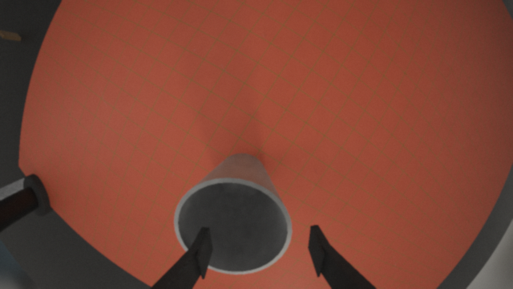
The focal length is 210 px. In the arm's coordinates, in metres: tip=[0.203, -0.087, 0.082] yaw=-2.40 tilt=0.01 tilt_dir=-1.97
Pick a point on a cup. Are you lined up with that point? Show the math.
Cup: at (236, 216)
Spot straight below the gripper: (258, 186)
Offset right in the picture ≈ -0.025 m
Offset up in the picture ≈ -0.018 m
Picture right, in the arm's axes = (cos(yaw), sin(yaw)) = (cos(-2.40), sin(-2.40)) = (-0.737, -0.675)
Picture up, in the arm's axes = (-sin(yaw), cos(yaw)) = (0.675, -0.737)
Move = offset right * picture right + offset up * picture up = -0.025 * (-0.737, -0.675) + (-0.018) * (0.675, -0.737) = (0.006, 0.030) m
New position = tip + move = (0.203, -0.087) + (0.006, 0.030) = (0.209, -0.057) m
Distance to move = sqrt(0.006^2 + 0.030^2) = 0.031 m
Lined up (within 0.02 m)? 0.031 >= 0.02, so no
